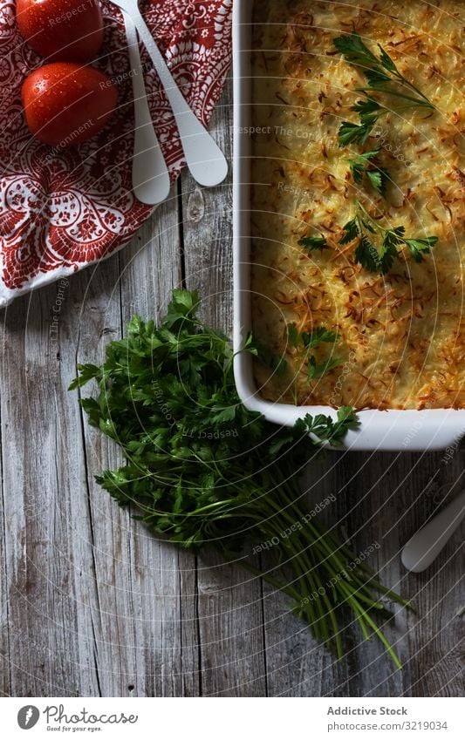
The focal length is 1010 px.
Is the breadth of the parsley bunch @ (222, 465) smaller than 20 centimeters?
yes

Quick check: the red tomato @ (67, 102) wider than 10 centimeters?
no

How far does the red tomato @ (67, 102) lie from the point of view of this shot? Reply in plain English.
The distance between the lens and the red tomato @ (67, 102) is 71.4 centimeters.

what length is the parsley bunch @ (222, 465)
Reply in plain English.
The real-world length of the parsley bunch @ (222, 465) comes to approximately 30.5 centimeters.

